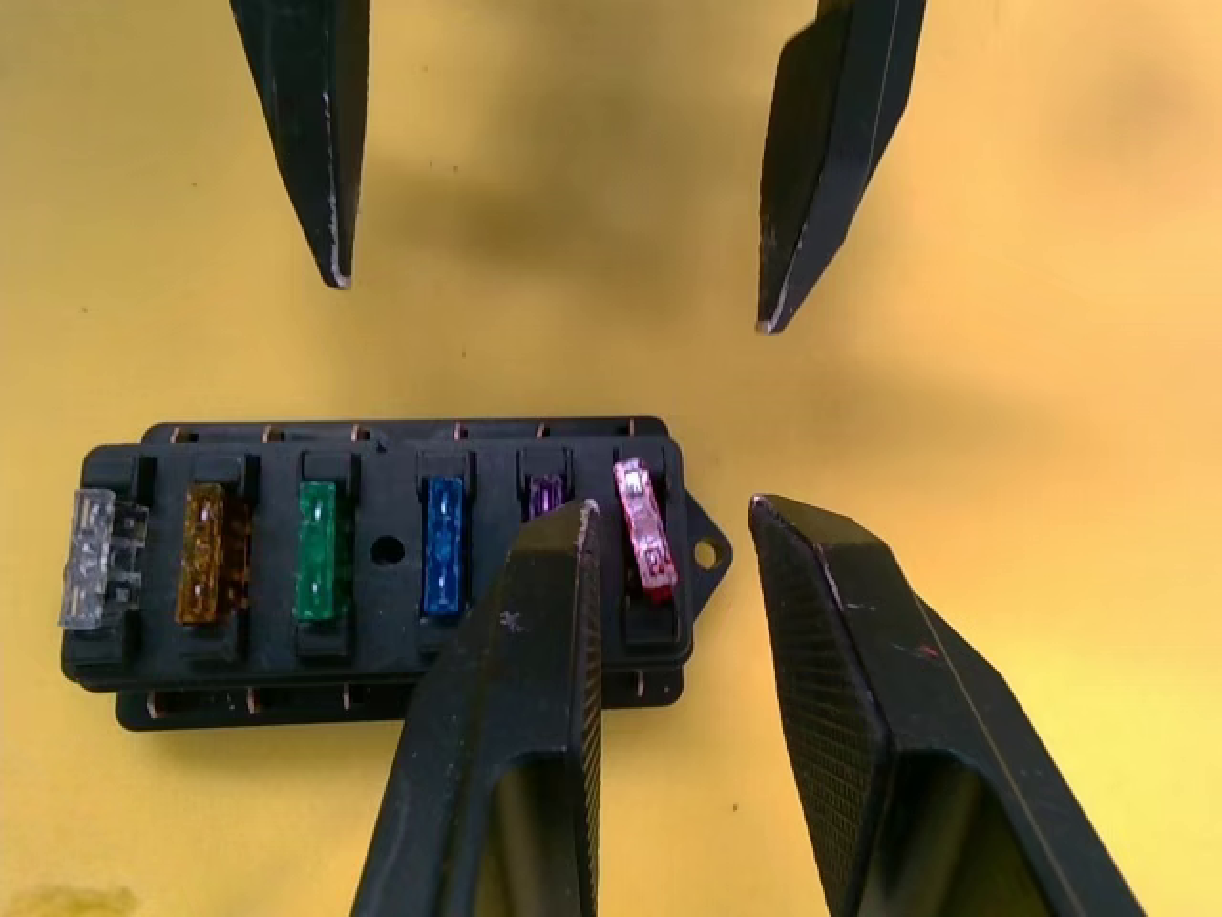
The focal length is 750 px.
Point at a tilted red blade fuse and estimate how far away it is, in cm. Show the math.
Position in the image: (642, 528)
Edges: (626, 461), (665, 599)
Size in pixels = √((665 − 626)² + (599 − 461)²) = 143 px
True size ≈ 2.3 cm
Distance = focal length × true size / size in pixels = 750 × 2.3 / 143 = 12.1 cm
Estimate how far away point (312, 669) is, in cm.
11.3
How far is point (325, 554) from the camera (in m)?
0.113
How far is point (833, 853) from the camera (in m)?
0.071
